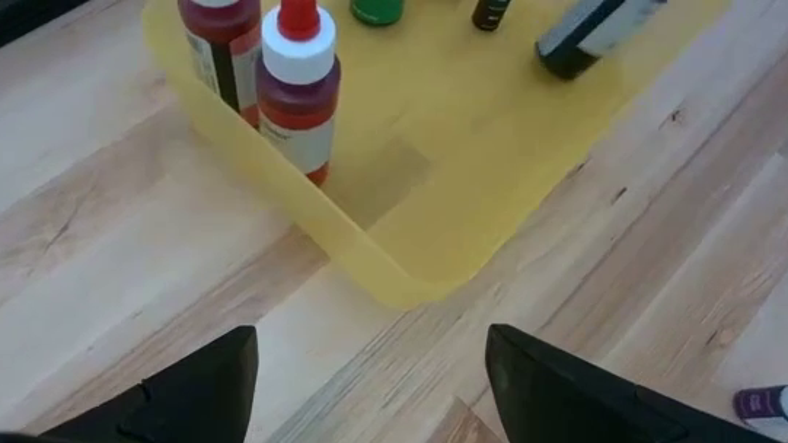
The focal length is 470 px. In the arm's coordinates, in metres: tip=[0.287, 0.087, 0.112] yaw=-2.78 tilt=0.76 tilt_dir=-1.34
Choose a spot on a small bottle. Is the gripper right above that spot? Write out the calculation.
Small bottle: at (297, 63)
Where the gripper would land: (324, 409)
Gap right in the image ~ -0.021 m
Gap up in the image ~ 0.104 m
Image right, in the arm's axes = (cos(yaw), sin(yaw)) = (cos(-2.78), sin(-2.78)) = (-0.935, -0.354)
Image up, in the arm's axes = (-sin(yaw), cos(yaw)) = (0.354, -0.935)
Move = gap right * image right + gap up * image up = -0.021 * (-0.935, -0.354) + 0.104 * (0.354, -0.935) = (0.056, -0.090) m
Goal = tip + move = (0.287, 0.087) + (0.056, -0.090) = (0.343, -0.003) m
Distance to move = sqrt(0.056**2 + (-0.090)**2) = 0.106 m
Lined up (within 0.02 m)? 0.106 >= 0.02, so no
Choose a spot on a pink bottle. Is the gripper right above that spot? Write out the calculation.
Pink bottle: at (220, 21)
Where the gripper would land: (324, 409)
Gap right in the image ~ -0.051 m
Gap up in the image ~ 0.138 m
Image right, in the arm's axes = (cos(yaw), sin(yaw)) = (cos(-2.78), sin(-2.78)) = (-0.935, -0.354)
Image up, in the arm's axes = (-sin(yaw), cos(yaw)) = (0.354, -0.935)
Move = gap right * image right + gap up * image up = -0.051 * (-0.935, -0.354) + 0.138 * (0.354, -0.935) = (0.097, -0.111) m
Goal = tip + move = (0.287, 0.087) + (0.097, -0.111) = (0.384, -0.024) m
Distance to move = sqrt(0.097**2 + (-0.111)**2) = 0.147 m
Lined up (within 0.02 m)? 0.147 >= 0.02, so no
